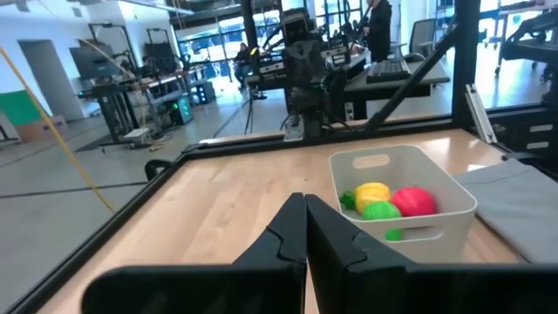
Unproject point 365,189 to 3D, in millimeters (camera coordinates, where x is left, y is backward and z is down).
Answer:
(-125, -418, 45)

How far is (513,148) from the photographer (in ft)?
2.245

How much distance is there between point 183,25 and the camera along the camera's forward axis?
14.999ft

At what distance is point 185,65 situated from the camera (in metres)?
4.643

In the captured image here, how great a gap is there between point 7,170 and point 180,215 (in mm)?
5308

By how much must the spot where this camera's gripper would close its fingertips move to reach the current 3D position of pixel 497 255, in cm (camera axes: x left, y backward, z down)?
(-23.4, -20.5, 8.9)

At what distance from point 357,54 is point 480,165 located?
36.33 inches

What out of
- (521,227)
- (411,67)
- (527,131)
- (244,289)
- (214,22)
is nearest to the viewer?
(244,289)

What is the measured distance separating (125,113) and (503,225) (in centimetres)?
480.7

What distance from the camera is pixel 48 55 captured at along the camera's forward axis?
4761mm

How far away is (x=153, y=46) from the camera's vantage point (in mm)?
4329

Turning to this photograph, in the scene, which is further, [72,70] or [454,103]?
[72,70]

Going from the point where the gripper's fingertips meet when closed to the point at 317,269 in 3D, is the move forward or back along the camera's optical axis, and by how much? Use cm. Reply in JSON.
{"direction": "back", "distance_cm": 2.6}

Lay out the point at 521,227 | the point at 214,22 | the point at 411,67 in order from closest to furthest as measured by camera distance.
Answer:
the point at 521,227, the point at 411,67, the point at 214,22

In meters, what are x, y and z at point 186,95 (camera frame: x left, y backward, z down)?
(1.578, -4.675, -1.064)

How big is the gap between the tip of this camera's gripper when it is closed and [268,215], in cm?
36.9

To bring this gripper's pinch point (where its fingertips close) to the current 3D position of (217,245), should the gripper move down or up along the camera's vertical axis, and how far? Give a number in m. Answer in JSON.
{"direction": "down", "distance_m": 0.108}

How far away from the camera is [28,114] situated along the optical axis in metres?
5.076

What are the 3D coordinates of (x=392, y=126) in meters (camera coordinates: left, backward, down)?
(-0.286, -0.722, -0.086)

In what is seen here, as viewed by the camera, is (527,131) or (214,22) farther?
(214,22)

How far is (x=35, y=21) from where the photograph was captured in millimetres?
4507

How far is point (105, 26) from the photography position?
4.338 metres

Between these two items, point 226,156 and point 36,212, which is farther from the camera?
point 36,212

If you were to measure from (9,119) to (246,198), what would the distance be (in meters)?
6.601

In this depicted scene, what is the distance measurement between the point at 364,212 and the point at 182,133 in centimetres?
413.3

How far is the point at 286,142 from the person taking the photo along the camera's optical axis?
737mm

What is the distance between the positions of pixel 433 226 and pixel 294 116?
22.55 inches
